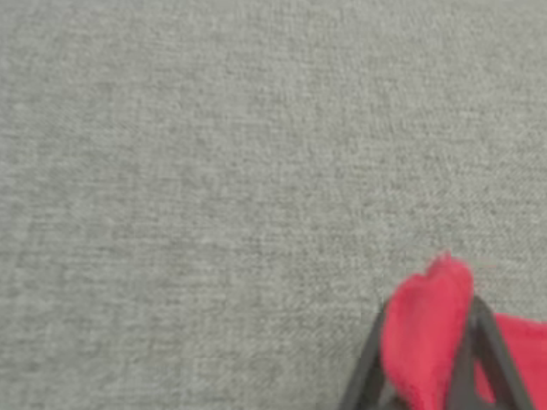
Tell me how far into the scene point (243, 244) sits, measured from the camera. The camera is 0.133m from point (243, 244).
Tell me the distance between point (144, 164) and point (258, 41). Best guess: 0.050m.
Length of the straight line joining point (372, 128) and point (243, 244)? ~0.044m
Quick one: depth of point (72, 76)? Roughly 0.165m from the viewpoint.
Distance of point (399, 157) from the lens? It's 0.151m away.
